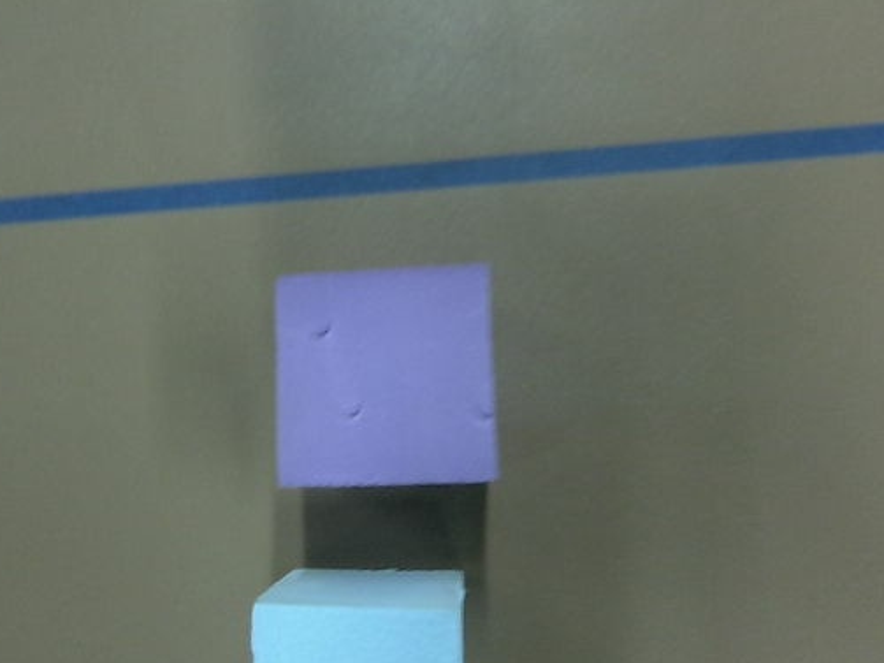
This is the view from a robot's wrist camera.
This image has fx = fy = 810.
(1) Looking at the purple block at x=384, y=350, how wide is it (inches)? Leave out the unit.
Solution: 2.4
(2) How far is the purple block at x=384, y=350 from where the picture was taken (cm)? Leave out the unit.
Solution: 22.7
